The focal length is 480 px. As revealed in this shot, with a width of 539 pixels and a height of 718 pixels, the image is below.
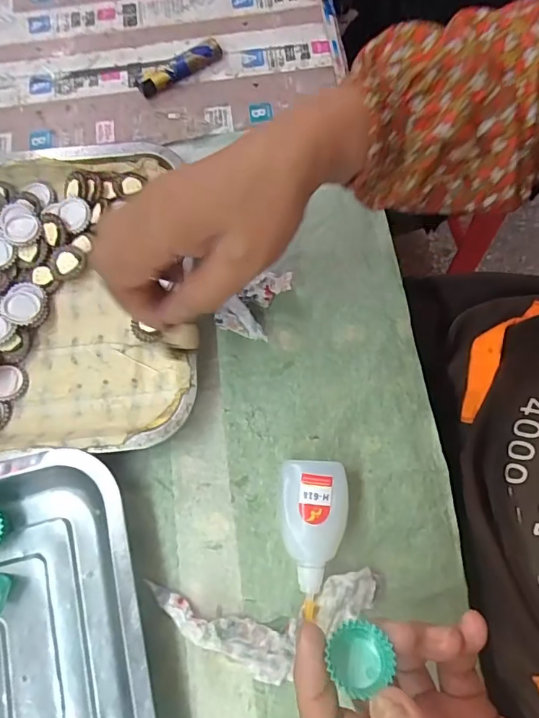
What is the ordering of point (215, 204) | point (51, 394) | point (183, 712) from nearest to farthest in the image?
point (215, 204)
point (183, 712)
point (51, 394)

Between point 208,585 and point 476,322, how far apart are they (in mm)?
319

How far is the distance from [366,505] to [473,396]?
5.21 inches

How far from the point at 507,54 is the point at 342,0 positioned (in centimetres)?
58.0

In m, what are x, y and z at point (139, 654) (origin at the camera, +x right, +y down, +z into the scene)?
(-0.075, 0.172, 0.281)

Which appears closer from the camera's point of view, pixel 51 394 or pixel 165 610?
pixel 165 610

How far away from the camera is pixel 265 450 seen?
1.101ft

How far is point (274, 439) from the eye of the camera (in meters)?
0.34

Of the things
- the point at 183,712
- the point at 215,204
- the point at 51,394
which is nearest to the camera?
the point at 215,204

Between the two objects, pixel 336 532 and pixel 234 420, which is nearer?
pixel 336 532

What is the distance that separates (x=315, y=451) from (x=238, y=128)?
0.909ft

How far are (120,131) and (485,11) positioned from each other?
0.949 ft

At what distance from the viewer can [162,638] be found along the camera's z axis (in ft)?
0.99

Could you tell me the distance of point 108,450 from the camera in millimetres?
317

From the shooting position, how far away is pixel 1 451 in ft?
1.04

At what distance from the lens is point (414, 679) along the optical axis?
25.3cm

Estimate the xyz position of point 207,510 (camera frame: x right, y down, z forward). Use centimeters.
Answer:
(-4.2, 10.2, 32.7)

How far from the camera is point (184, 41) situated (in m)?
0.44

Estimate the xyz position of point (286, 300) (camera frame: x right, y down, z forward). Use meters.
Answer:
(0.013, -0.044, 0.366)

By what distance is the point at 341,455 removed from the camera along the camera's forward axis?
13.20 inches

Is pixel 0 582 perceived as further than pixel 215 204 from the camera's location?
Yes

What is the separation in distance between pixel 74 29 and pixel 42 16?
1.38 inches

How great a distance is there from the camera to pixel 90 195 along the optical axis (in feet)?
1.26
